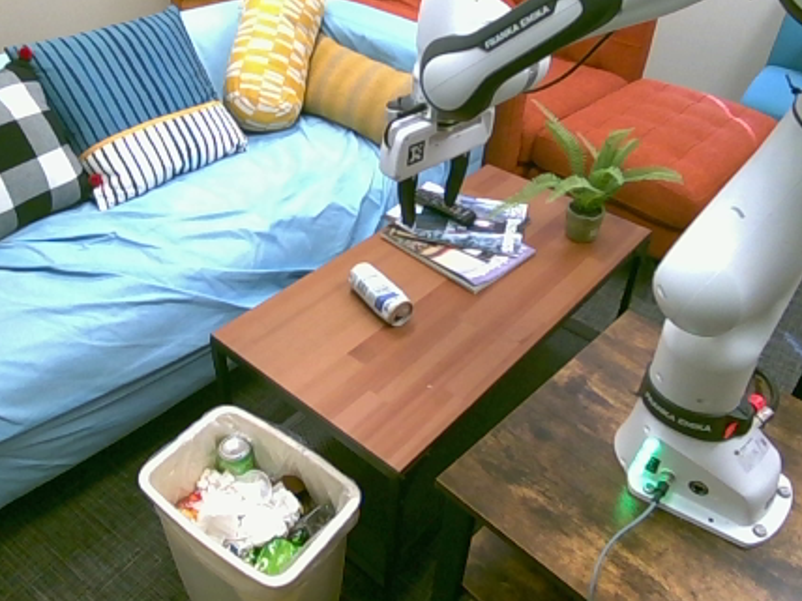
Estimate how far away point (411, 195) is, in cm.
105.3
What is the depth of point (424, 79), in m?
0.851
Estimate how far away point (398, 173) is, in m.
0.997
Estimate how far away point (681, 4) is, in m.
0.719
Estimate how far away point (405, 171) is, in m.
1.006
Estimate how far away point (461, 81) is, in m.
0.821
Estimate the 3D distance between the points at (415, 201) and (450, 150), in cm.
8.7
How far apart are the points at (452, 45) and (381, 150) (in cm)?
21.2
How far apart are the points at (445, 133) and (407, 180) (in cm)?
8.3
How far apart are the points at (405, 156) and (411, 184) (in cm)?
6.0
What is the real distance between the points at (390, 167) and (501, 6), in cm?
24.4
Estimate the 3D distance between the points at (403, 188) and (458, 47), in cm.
27.9
